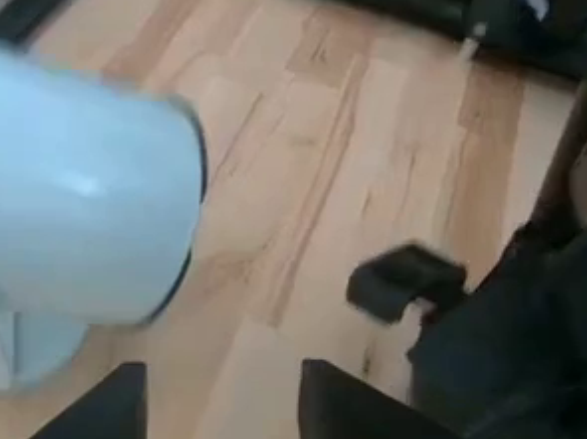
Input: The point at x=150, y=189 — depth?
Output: 24.2 centimeters from the camera.
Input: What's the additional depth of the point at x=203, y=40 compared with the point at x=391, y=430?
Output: Estimated 42.8 centimeters.
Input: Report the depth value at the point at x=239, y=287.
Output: The point at x=239, y=287 sits about 37.5 centimeters away.
